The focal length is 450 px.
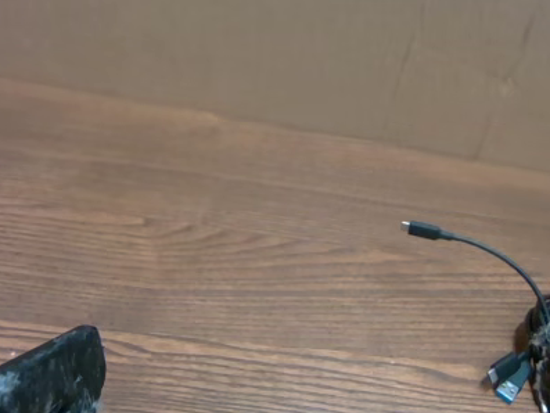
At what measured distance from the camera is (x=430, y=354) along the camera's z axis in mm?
311

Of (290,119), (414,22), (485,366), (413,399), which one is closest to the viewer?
(413,399)

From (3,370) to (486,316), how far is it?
35.4cm

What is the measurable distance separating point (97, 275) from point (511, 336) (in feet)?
1.030

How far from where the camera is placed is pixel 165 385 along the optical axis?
0.270 m

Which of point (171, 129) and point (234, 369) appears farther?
point (171, 129)

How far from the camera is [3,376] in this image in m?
0.075

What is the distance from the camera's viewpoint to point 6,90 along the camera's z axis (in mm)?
566

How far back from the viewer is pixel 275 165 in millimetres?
511

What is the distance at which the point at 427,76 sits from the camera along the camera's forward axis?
561 millimetres

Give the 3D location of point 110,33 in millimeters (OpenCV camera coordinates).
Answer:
(-192, -204, 551)

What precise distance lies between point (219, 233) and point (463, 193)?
0.307 m

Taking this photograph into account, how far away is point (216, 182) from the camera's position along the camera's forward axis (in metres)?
0.462

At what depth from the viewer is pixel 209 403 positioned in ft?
0.865

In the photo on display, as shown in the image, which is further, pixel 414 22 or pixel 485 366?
pixel 414 22

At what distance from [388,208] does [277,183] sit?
12.0 centimetres

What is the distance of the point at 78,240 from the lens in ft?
1.196

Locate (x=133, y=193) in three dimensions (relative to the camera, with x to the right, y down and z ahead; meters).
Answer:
(-0.127, -0.012, 0.428)

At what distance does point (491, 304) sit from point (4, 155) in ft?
1.507

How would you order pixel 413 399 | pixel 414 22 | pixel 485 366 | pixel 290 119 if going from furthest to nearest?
pixel 290 119, pixel 414 22, pixel 485 366, pixel 413 399

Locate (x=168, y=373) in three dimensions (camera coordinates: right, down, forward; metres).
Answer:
(-0.062, 0.098, 0.277)

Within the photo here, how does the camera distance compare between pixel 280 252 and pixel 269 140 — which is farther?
pixel 269 140

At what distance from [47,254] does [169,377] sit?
142 mm
